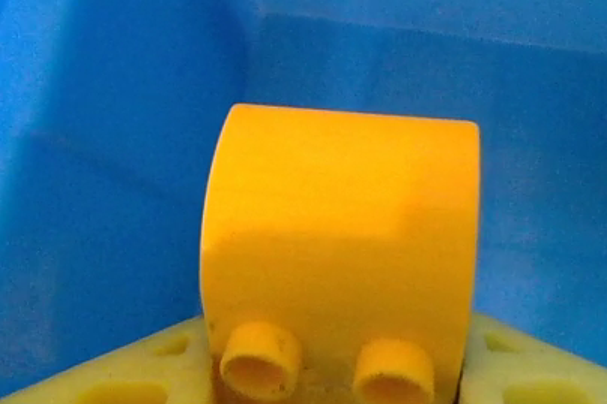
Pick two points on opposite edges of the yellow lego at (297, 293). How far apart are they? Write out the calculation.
Real size: about 3.2 cm
Edge pixels: (202, 286), (469, 307)
Size in the image = sqrt((469 - 202)^2 + (307 - 286)^2) = 268 px
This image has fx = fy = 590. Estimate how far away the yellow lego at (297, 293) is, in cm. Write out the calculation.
Distance = focal length * real size / size in the image = 590 * 3.2 / 268 = 7.0 cm
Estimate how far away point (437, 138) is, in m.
0.074
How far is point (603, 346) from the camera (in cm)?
17.0
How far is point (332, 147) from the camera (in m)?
0.074
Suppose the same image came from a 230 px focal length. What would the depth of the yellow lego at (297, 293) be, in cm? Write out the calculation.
Distance = focal length * real size / size in the image = 230 * 3.2 / 268 = 2.7 cm
